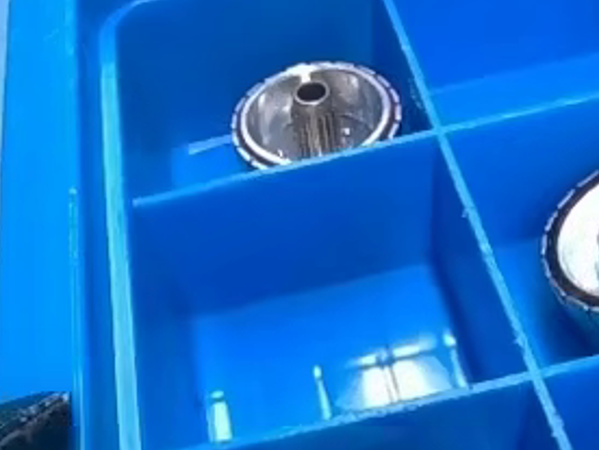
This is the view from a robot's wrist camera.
Between the spot at pixel (500, 81) and the spot at pixel (40, 88), the greater distance from the camera belongs to the spot at pixel (500, 81).
The spot at pixel (354, 20) is at a depth of 0.18 metres.
Along the camera's viewing axis, the spot at pixel (192, 351) is 0.16 metres out.
The camera's distance to the spot at pixel (495, 66) comes out to 0.19 metres.
The distance of the spot at pixel (367, 198) from the spot at pixel (495, 66) is about 0.06 metres.
